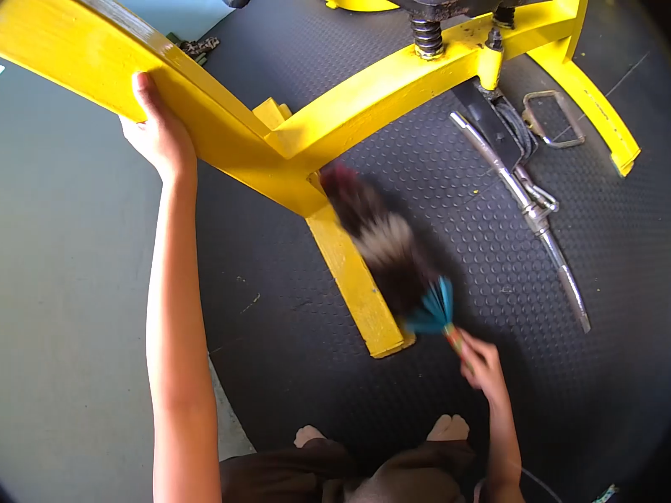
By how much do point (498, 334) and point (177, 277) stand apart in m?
0.49

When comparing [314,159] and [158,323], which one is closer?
[158,323]

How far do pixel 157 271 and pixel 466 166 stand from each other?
51.5 cm

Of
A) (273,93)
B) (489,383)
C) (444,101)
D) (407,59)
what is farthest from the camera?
(273,93)

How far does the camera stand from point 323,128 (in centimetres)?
28.9

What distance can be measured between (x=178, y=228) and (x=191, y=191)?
0.04 m

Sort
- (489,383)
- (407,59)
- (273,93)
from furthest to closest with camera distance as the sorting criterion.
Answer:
1. (273,93)
2. (489,383)
3. (407,59)

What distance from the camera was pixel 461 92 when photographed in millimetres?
387

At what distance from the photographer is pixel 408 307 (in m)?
0.38

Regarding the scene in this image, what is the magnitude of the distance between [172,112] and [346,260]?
34.3 centimetres

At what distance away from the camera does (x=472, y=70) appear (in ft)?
0.88

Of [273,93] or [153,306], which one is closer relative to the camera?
[153,306]

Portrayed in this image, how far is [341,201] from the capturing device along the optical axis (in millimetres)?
444

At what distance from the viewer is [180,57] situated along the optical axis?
0.15 metres

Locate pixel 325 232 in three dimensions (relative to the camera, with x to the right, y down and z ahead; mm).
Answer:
(-17, -34, 455)

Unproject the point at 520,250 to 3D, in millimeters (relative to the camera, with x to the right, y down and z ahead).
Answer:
(346, 0, 392)

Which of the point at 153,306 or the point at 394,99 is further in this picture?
the point at 394,99

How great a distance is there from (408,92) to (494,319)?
398 millimetres

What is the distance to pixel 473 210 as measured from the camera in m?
0.43

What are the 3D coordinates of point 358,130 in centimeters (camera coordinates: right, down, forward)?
(3.2, -15.4, 30.6)

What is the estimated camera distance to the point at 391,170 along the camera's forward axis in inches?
19.44

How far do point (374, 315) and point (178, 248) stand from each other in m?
0.32

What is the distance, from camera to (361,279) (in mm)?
422
